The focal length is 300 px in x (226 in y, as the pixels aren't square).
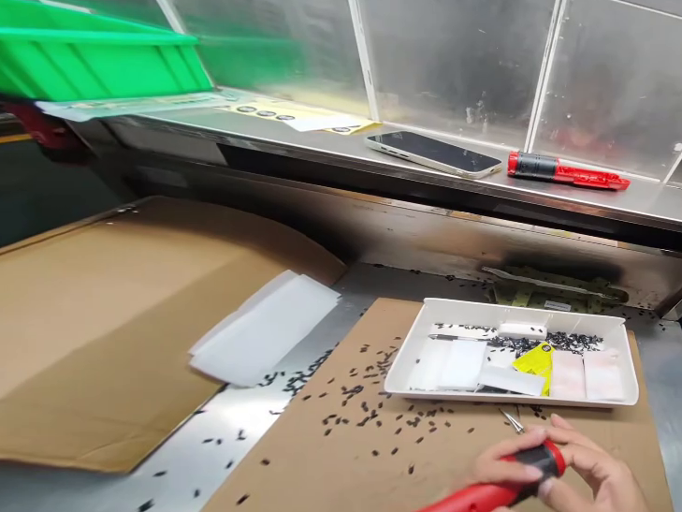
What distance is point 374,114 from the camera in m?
0.499

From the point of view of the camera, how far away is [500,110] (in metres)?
0.380

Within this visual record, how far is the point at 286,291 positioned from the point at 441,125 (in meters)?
0.473

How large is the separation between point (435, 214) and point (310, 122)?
0.243m

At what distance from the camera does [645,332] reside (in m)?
0.471

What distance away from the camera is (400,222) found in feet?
2.195

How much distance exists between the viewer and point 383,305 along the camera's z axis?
0.723 metres

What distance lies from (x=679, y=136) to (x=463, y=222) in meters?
0.410

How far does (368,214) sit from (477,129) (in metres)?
0.329

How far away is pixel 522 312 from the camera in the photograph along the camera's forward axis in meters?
0.506

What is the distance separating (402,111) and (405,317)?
47.8cm

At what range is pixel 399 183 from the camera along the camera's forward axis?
605 millimetres

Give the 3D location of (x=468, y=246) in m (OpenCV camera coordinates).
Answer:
(0.205, -0.026, 0.626)

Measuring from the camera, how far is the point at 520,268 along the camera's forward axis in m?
0.595

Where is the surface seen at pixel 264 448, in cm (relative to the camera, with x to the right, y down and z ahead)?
(-8.5, 32.9, 54.6)

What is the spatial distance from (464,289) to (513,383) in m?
0.302

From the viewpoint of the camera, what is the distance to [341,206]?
72.1cm

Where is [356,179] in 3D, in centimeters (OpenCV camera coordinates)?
(1.5, -17.7, 64.7)
